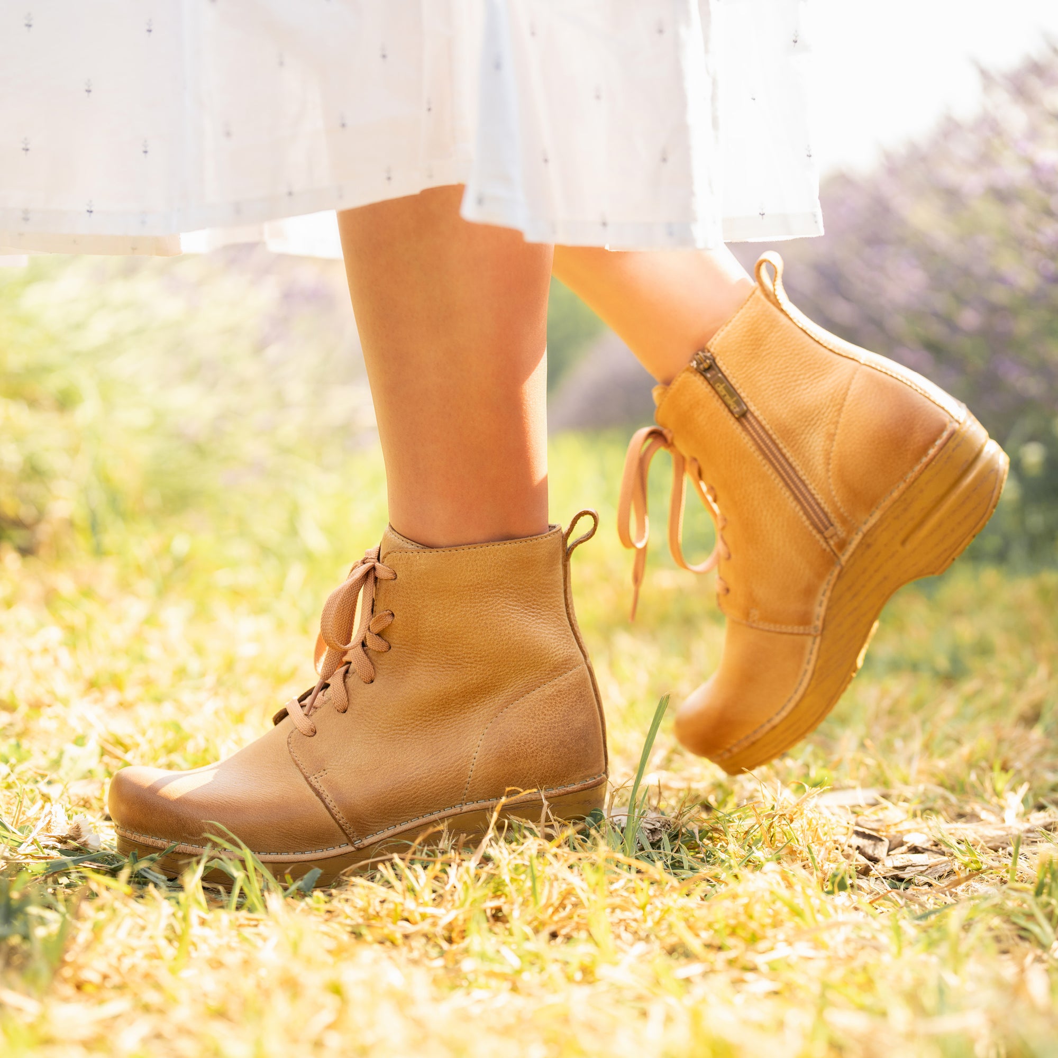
The maximum extent of the boot sole located at <390, 839> is roughly 10.2 in.
Size-wise, of the boot toe cap located at <227, 803> and the leather upper located at <415, 714>, the bigger one is the leather upper.
The image puts the boot toe cap located at <227, 803> at a depth of 30.6 in.
